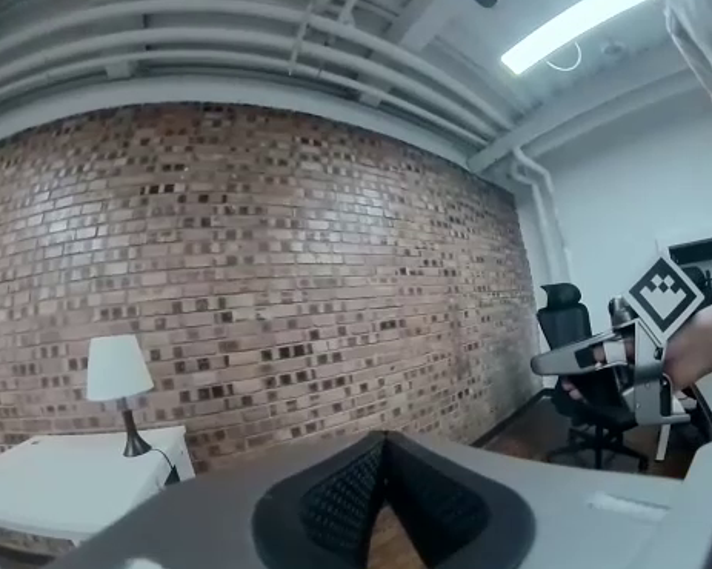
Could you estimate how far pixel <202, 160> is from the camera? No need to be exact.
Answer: roughly 100 centimetres
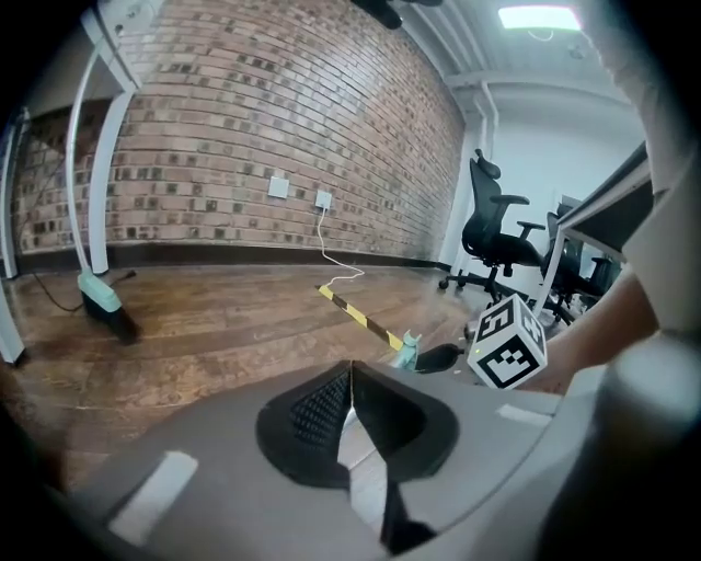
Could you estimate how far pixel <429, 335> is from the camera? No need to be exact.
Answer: roughly 47 centimetres
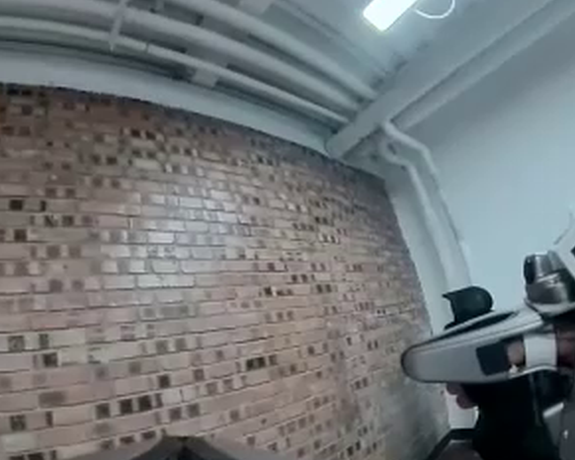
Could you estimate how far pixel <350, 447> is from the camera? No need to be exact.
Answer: roughly 133 centimetres
